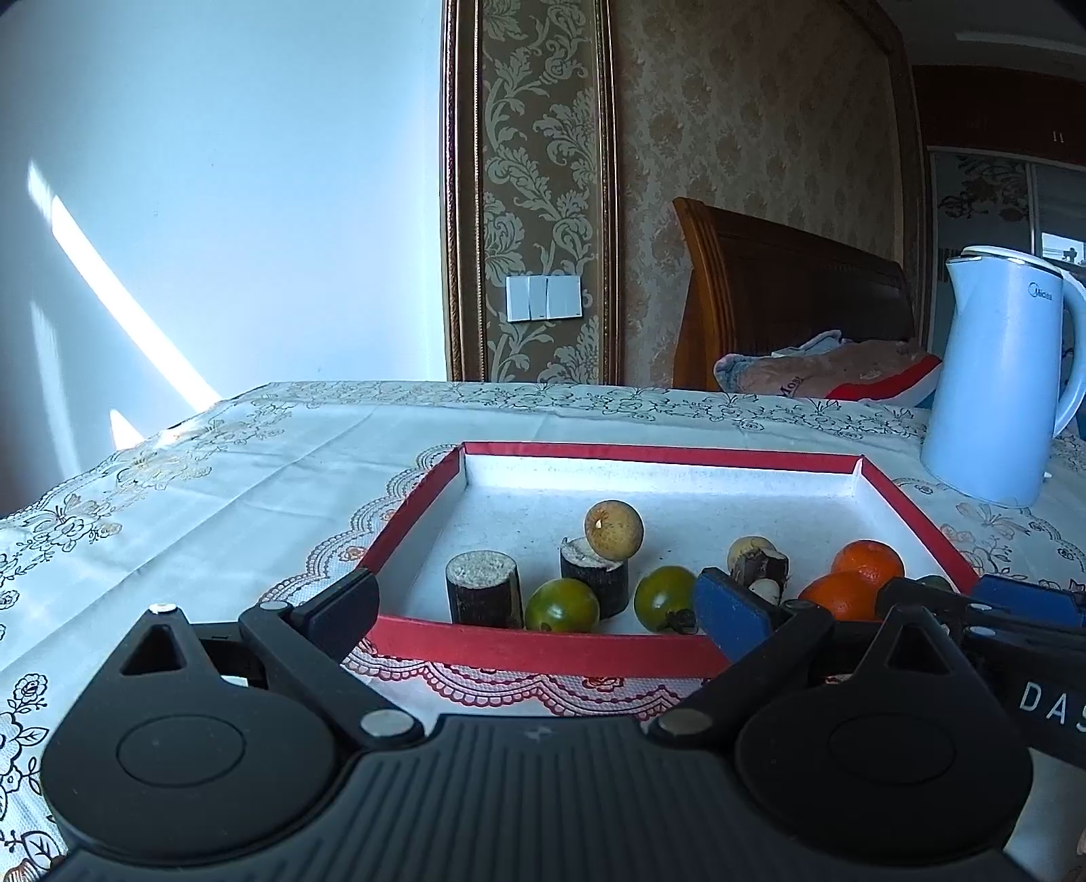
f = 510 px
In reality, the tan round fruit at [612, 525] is 1.1 inches wide.
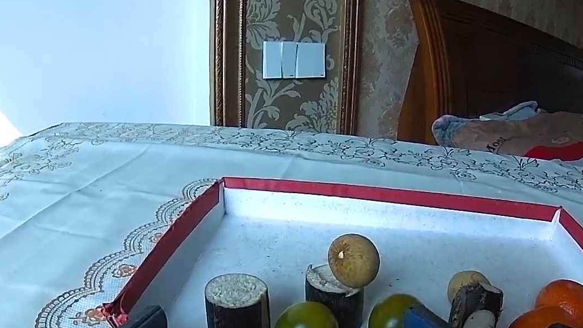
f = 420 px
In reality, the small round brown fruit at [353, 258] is 1.1 inches wide.
